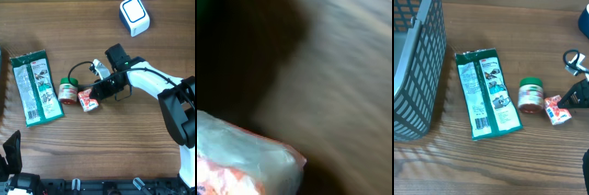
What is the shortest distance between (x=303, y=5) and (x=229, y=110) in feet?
0.141

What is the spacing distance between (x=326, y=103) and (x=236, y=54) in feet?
0.118

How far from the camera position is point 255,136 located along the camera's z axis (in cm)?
9.3

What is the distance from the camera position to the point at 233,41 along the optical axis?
11.7 cm

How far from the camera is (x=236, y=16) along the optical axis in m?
0.115

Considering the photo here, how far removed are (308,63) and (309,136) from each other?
0.021 meters

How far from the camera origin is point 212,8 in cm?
12.0

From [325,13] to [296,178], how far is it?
44 millimetres

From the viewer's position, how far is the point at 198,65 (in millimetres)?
126

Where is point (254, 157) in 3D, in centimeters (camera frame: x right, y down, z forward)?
(-1.0, 1.4, 8.4)

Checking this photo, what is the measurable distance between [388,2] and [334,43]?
1.6 cm

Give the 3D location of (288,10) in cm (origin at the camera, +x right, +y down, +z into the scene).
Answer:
(-0.2, -2.5, 10.5)

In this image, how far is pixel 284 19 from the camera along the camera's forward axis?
0.347 feet

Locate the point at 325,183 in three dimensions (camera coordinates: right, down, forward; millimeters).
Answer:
(9, 25, 103)

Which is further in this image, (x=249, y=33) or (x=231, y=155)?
(x=249, y=33)

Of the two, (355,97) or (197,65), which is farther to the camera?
(197,65)

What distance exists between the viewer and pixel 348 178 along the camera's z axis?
0.325ft

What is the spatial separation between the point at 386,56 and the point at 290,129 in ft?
0.114

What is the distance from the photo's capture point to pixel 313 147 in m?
0.104

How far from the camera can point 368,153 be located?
0.314 ft
